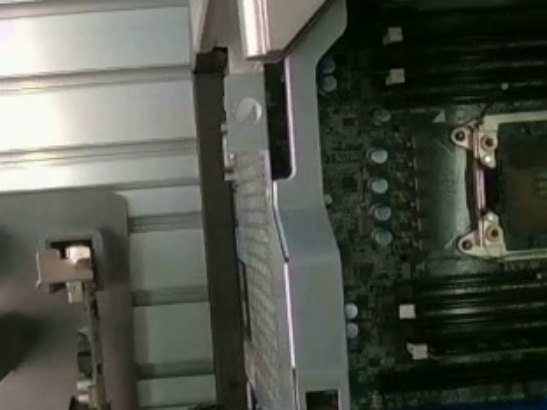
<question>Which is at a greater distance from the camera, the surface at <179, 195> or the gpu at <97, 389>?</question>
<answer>surface at <179, 195></answer>
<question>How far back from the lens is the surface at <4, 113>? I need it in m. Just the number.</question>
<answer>0.356</answer>
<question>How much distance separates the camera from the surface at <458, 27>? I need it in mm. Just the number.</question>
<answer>365</answer>
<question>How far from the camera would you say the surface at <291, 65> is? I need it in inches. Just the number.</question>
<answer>8.7</answer>
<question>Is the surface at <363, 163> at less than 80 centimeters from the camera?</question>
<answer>yes</answer>
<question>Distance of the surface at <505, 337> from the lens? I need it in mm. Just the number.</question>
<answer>368</answer>
